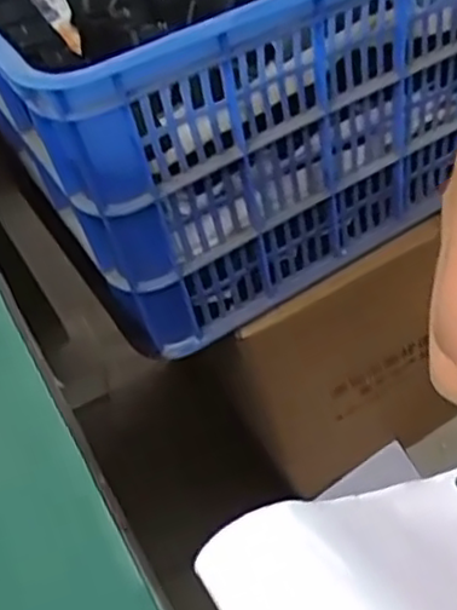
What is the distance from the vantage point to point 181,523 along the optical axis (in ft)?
3.839

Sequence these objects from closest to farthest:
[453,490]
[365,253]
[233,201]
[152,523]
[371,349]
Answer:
[453,490]
[233,201]
[365,253]
[371,349]
[152,523]

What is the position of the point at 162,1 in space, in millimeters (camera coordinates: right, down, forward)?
(-55, -267, 702)

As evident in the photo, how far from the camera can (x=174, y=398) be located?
1.229m

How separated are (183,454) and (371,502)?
3.081 feet

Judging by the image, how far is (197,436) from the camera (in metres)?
1.225

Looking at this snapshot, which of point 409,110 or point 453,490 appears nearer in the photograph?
point 453,490

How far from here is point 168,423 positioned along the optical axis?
121.9 cm

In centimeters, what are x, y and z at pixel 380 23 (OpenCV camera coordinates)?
(12.3, -22.7, 61.6)

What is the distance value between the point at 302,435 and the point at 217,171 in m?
0.481

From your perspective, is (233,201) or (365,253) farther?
(365,253)

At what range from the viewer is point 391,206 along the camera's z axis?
76.6 centimetres

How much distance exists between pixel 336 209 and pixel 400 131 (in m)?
0.094

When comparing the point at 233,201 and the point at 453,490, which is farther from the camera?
the point at 233,201

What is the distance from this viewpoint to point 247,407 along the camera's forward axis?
1.239 m

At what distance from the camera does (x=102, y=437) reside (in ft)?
3.894

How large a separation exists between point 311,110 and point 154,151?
135mm

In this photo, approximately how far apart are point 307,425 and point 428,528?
0.714m

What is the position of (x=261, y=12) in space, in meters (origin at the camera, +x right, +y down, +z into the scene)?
(0.024, -0.198, 0.529)

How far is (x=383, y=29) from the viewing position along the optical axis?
24.60 inches

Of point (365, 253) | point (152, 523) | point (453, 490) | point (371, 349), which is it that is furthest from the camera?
point (152, 523)

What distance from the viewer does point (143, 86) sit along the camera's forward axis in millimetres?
528

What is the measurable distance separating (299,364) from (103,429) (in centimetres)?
35.0
